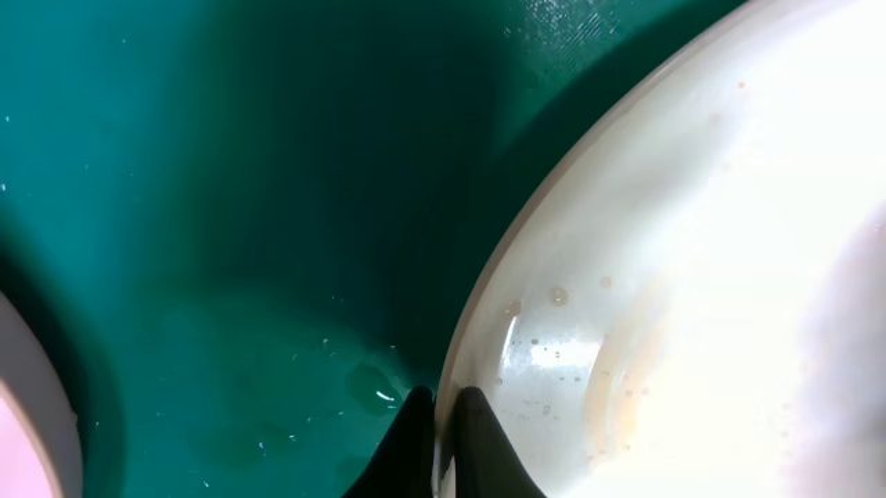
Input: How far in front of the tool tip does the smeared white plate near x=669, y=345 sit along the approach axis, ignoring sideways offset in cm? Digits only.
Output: 0.6
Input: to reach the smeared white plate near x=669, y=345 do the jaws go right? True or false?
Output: True.
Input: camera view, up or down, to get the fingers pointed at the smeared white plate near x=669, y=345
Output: up
